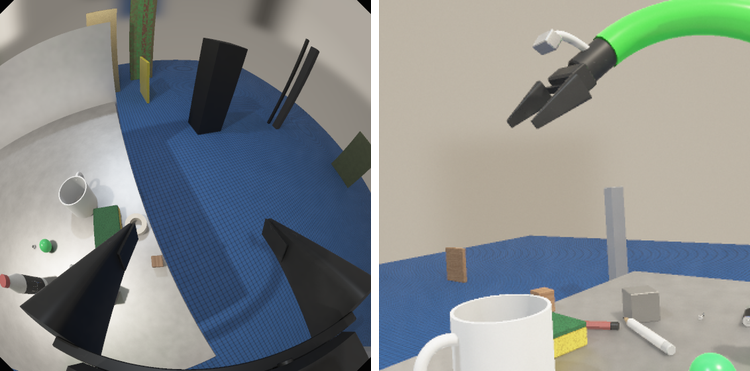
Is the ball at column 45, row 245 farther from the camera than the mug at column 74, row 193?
no
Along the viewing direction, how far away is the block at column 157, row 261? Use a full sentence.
The photo places the block at column 157, row 261 at a depth of 32 cm.
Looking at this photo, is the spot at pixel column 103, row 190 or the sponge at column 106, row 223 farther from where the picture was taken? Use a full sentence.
Given the spot at pixel column 103, row 190 and the sponge at column 106, row 223, the farther one from the lens is the spot at pixel column 103, row 190.
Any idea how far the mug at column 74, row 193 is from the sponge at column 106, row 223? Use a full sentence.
The vector from the mug at column 74, row 193 to the sponge at column 106, row 223 has a length of 15 cm.
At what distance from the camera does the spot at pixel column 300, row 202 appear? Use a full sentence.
The spot at pixel column 300, row 202 lies at roughly 127 cm from the camera.
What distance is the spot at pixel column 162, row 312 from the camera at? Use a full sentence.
The spot at pixel column 162, row 312 appears at a camera distance of 28 cm.
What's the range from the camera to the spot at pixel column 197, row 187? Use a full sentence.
The spot at pixel column 197, row 187 has a depth from the camera of 121 cm.
